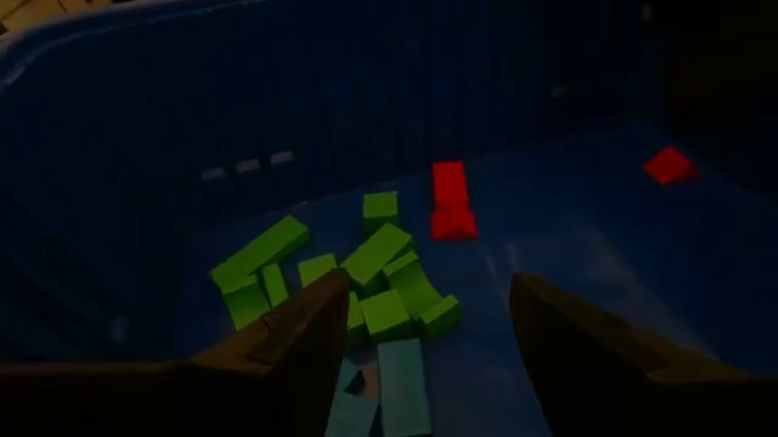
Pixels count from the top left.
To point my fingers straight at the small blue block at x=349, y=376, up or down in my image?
Down.
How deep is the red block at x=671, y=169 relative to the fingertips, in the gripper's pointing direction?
269 millimetres.
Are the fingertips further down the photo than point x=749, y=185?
Yes.
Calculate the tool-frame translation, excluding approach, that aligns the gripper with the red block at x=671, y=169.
261 millimetres to the right, 30 millimetres down.
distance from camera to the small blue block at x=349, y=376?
259 millimetres.
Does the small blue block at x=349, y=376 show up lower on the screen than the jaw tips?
Yes.
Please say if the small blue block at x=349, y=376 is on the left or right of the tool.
Left.
